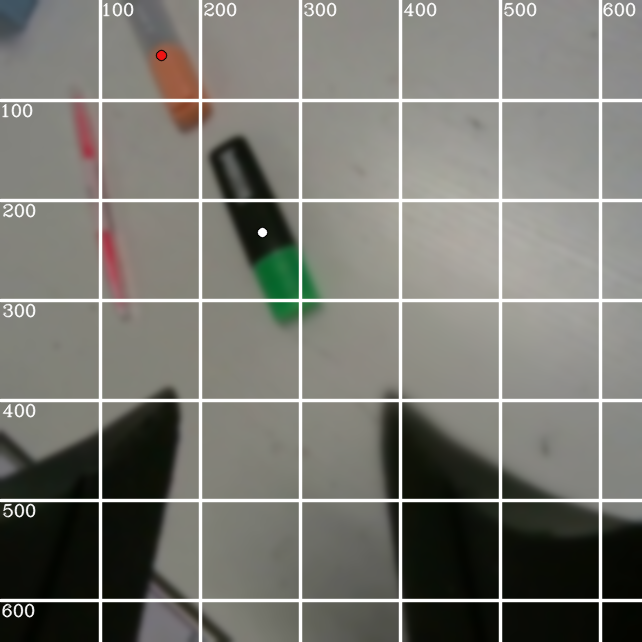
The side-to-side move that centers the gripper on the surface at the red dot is 8 cm to the left.
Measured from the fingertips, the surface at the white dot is 16 cm away.
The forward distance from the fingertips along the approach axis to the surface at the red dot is 25 cm.
